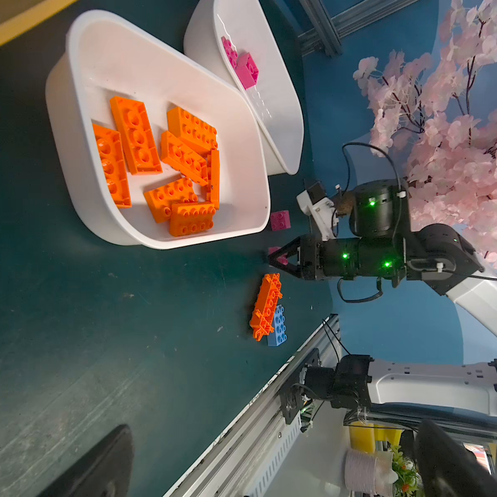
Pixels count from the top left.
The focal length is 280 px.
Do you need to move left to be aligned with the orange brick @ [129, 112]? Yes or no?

yes

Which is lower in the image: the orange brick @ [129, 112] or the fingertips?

the fingertips

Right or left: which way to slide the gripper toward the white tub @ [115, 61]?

left

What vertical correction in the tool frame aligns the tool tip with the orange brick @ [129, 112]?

up 0.097 metres

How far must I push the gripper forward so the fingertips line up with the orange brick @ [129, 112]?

0.236 metres

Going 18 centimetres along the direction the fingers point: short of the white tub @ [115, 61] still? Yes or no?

yes

